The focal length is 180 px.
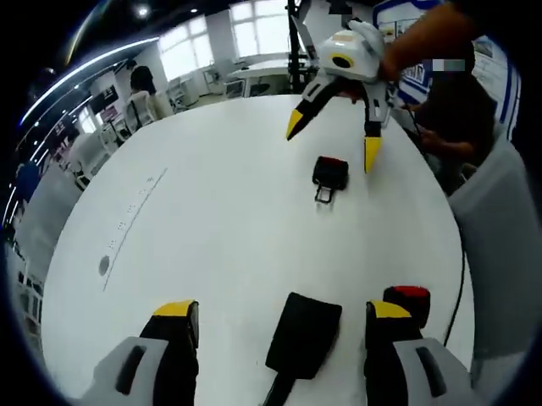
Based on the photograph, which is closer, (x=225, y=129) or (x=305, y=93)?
(x=305, y=93)

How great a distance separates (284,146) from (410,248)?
0.904 ft

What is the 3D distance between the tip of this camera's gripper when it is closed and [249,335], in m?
0.074

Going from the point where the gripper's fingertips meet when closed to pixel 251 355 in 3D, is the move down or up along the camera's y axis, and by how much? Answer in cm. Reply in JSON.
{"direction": "down", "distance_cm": 7.6}

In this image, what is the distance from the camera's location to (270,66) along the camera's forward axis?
1.378 meters

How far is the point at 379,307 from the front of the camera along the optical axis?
0.271 feet

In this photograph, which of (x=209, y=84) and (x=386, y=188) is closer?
(x=386, y=188)

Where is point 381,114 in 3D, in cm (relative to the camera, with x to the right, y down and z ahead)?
(13.7, -13.9, 18.4)

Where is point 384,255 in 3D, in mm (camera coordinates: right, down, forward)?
(123, 45, 181)

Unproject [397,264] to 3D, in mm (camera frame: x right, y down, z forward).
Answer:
(138, 55, 172)

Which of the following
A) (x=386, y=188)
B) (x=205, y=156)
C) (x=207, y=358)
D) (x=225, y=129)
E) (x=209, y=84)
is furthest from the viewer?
(x=209, y=84)

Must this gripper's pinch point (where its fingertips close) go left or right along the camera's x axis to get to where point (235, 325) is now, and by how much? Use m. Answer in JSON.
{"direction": "left", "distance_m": 0.048}

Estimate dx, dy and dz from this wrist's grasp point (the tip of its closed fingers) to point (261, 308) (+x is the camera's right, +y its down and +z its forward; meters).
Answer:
(-0.022, 0.033, 0.048)

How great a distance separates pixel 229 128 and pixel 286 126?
0.148 m

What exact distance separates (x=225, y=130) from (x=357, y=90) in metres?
0.324

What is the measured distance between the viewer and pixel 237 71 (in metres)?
1.453

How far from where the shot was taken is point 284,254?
0.198m

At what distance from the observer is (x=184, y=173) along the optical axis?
0.313 metres

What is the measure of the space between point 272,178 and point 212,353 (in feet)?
0.814

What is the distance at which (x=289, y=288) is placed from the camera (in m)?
0.174

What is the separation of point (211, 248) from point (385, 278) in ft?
0.688

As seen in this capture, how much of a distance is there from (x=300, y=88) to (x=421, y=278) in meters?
0.844

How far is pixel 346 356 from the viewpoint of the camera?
0.124 meters

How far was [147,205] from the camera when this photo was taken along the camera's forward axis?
275 mm

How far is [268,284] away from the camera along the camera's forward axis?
17.9 cm

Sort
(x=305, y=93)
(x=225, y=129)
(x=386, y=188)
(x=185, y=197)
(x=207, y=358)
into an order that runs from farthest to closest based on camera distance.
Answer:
(x=225, y=129)
(x=185, y=197)
(x=386, y=188)
(x=305, y=93)
(x=207, y=358)

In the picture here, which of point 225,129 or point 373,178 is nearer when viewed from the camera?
point 373,178
